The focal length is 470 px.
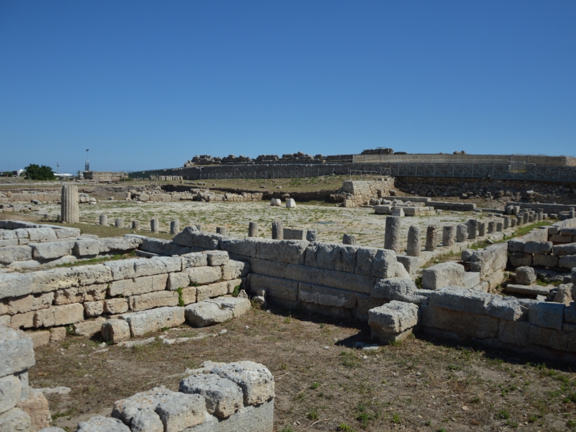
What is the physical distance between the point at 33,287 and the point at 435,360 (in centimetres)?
622

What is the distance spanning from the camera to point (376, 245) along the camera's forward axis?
15.9 meters

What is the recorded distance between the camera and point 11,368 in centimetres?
425

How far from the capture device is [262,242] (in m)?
10.3

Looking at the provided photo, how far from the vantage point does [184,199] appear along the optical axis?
127 feet

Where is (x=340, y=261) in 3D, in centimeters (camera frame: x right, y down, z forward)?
(100, 86, 899)

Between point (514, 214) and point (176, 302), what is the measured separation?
88.1 ft

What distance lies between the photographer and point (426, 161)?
155 feet

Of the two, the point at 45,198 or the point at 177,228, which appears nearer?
the point at 177,228

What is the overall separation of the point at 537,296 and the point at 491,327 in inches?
205

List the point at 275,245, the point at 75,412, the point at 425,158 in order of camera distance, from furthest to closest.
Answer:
1. the point at 425,158
2. the point at 275,245
3. the point at 75,412

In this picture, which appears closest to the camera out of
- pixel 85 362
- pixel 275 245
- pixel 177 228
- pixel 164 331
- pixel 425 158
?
pixel 85 362

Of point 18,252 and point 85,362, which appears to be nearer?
point 85,362

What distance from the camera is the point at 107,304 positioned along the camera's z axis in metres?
8.35

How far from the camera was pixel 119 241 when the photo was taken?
43.2 feet

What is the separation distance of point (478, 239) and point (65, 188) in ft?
57.5

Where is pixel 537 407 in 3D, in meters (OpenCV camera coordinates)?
(2.72, 2.09, 5.11)

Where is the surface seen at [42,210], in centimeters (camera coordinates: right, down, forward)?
(-1431, -33, 2787)

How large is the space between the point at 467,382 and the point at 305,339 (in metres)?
2.72

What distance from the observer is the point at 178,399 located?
13.7 feet

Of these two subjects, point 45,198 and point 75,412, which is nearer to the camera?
point 75,412

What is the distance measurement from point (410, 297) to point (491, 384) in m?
2.38

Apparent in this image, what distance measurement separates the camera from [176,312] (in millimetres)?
8419
